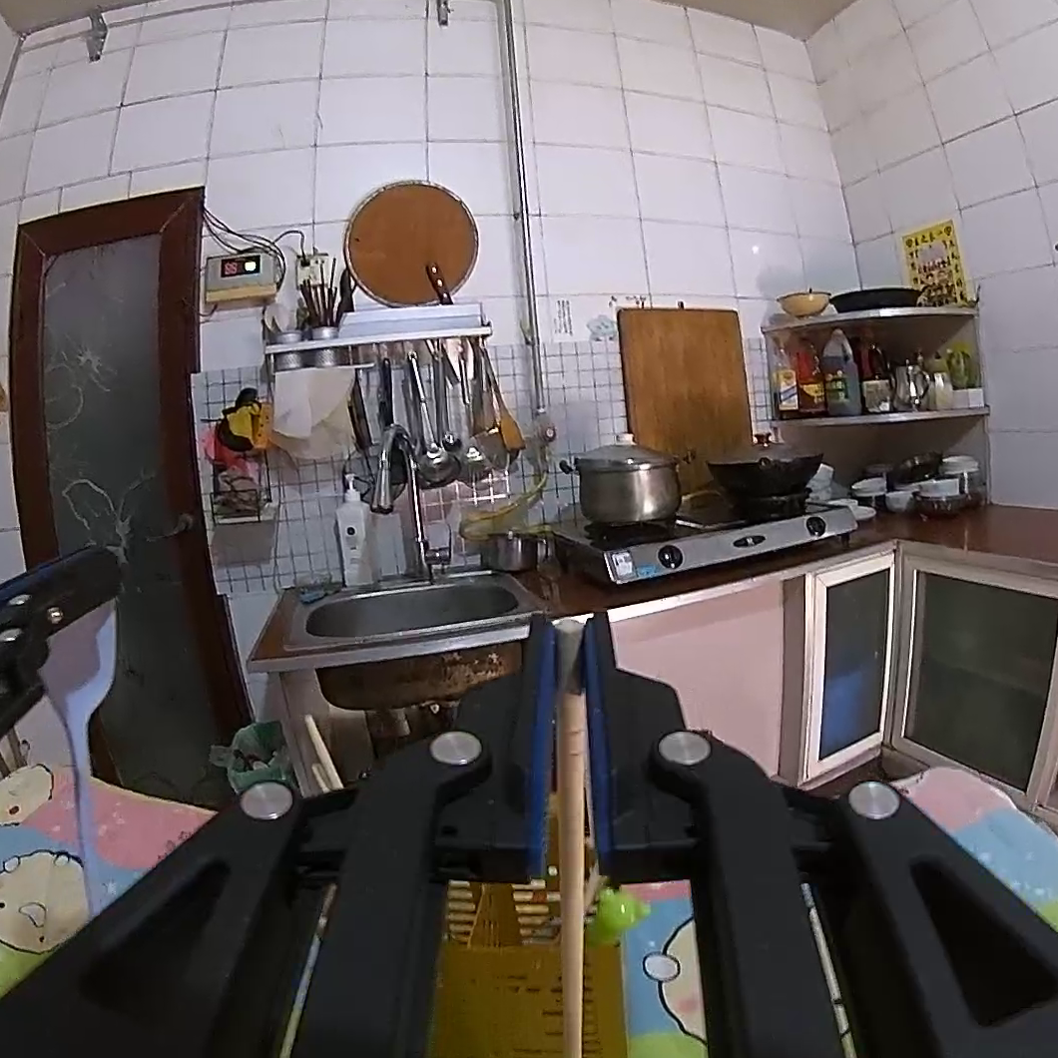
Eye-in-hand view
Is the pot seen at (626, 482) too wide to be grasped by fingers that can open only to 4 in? Yep
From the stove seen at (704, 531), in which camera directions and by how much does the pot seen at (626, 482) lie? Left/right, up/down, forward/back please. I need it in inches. Left by 7.2 in, up by 4.5 in, back by 0.0 in
